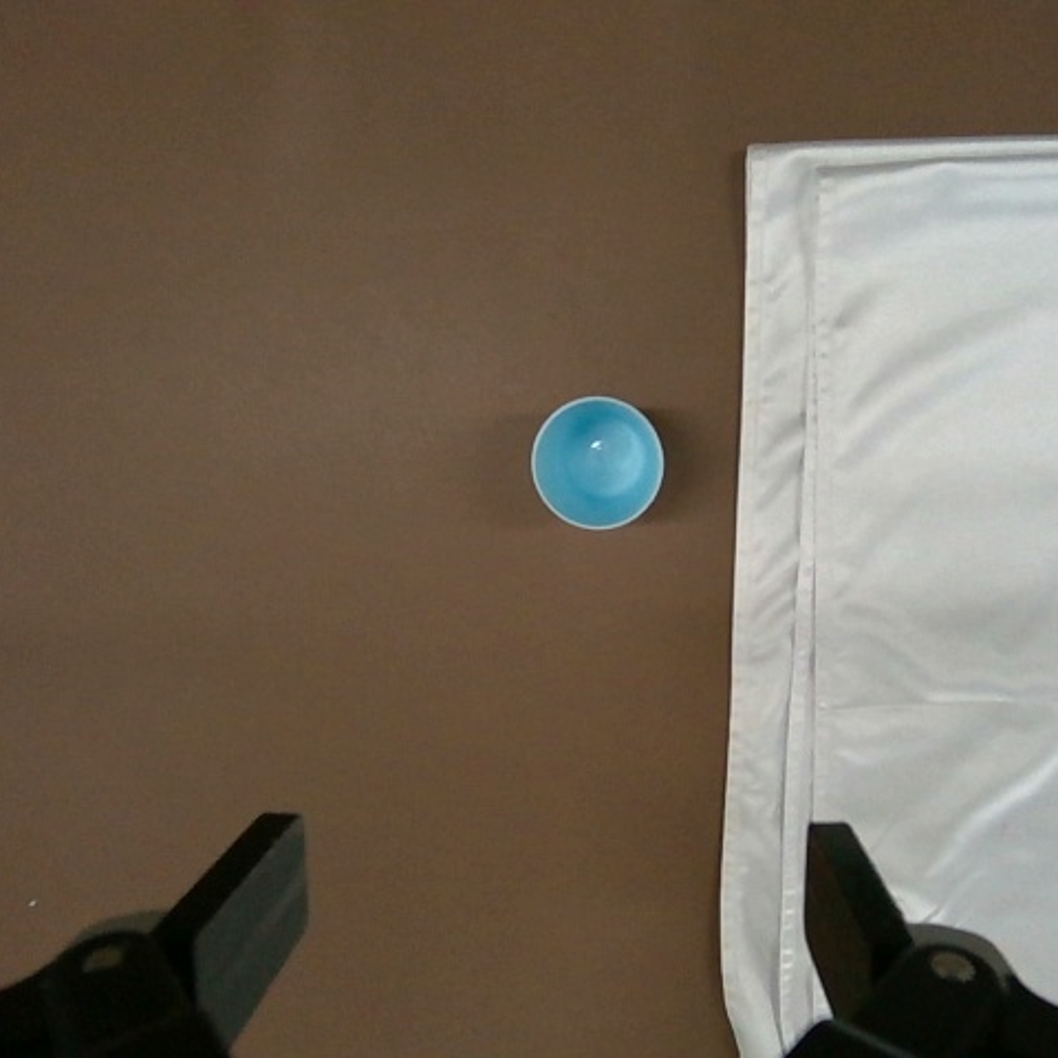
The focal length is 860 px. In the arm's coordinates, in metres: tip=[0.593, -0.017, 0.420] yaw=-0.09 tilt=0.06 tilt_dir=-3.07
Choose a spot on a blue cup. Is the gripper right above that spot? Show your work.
Blue cup: pixel (596, 457)
Where the gripper would land: (634, 568)
Offset right in the picture ~ -0.025 m
Offset up in the picture ~ 0.076 m
Picture right, in the arm's axes = (cos(yaw), sin(yaw)) = (cos(-0.09), sin(-0.09)) = (0.996, -0.090)
Picture up, in the arm's axes = (-sin(yaw), cos(yaw)) = (0.090, 0.996)
Move = offset right * picture right + offset up * picture up = -0.025 * (0.996, -0.090) + 0.076 * (0.090, 0.996) = (-0.018, 0.078) m
New position = tip + move = (0.593, -0.017) + (-0.018, 0.078) = (0.575, 0.061) m
Distance to move = sqrt((-0.018)**2 + 0.078**2) = 0.080 m
Lined up (within 0.02 m)? 0.080 >= 0.02, so no
